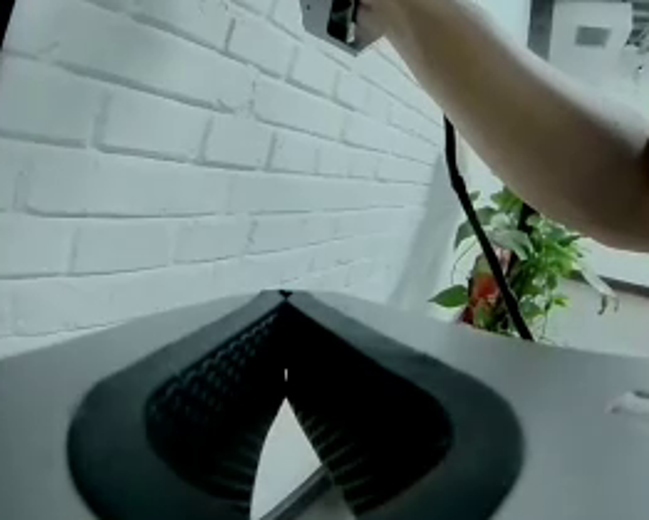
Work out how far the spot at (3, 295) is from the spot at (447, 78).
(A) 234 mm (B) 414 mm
B
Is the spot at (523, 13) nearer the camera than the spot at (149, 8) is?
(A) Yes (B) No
B
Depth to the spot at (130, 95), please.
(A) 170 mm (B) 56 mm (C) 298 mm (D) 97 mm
C
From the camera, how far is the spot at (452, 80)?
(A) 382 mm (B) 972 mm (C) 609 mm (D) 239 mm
D
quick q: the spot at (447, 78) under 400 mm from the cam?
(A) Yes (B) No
A
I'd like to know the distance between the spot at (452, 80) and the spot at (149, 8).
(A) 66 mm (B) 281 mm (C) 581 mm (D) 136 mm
B
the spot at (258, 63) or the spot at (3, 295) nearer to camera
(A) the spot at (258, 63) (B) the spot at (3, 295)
B
